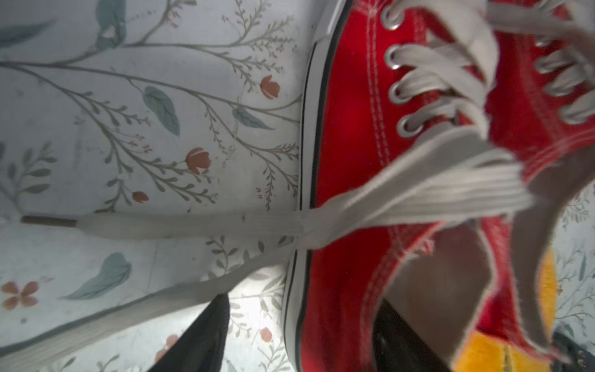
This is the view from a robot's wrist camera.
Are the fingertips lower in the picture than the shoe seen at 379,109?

Yes.

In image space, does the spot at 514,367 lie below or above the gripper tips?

The spot at 514,367 appears below the gripper tips in the picture.

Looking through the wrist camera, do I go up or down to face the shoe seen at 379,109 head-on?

Up.

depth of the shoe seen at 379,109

The shoe seen at 379,109 sits about 92 millimetres away.

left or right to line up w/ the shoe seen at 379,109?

From what I can see, right.

